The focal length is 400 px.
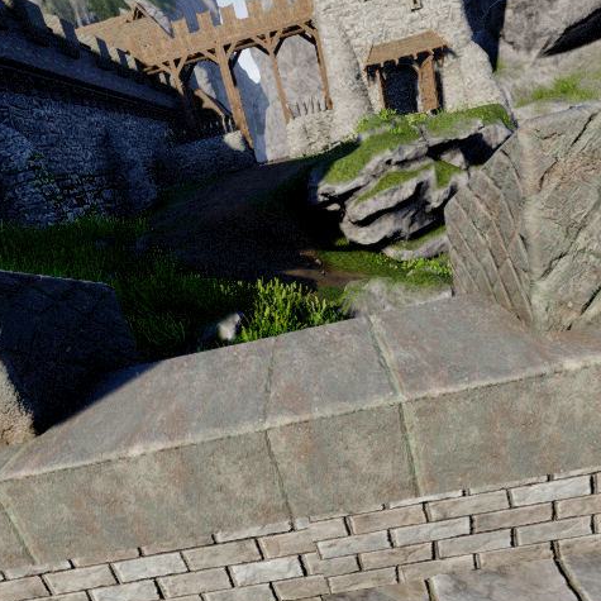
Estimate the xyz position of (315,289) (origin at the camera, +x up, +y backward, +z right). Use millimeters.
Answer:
(456, -14521, 533)

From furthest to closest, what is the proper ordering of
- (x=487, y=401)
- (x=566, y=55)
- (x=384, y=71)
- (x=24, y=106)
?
(x=566, y=55), (x=384, y=71), (x=24, y=106), (x=487, y=401)

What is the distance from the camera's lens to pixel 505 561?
211cm

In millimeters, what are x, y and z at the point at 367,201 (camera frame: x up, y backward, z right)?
(4505, -18016, 3015)

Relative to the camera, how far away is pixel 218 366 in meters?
2.49

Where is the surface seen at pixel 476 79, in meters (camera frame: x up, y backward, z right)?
(15.85, -27.85, 12.52)

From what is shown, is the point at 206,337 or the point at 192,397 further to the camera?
the point at 206,337

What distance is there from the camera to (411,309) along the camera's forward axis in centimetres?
256

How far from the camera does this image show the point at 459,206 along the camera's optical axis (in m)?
2.58

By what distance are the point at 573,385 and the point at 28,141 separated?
22.9m

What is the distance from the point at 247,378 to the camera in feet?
7.43

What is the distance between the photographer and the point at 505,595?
2.00m

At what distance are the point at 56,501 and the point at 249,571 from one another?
3.30ft

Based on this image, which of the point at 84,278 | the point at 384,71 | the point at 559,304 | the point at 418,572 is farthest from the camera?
the point at 384,71

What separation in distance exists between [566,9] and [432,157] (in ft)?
71.0

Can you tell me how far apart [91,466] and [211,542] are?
27.4 inches

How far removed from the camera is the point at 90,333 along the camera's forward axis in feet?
9.16

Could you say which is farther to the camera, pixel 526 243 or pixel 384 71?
pixel 384 71

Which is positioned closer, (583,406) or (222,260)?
(583,406)

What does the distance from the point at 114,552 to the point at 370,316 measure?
6.10ft

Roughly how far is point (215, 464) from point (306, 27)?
36.1 metres

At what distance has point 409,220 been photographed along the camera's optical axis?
18902 mm

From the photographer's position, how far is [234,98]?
32202mm
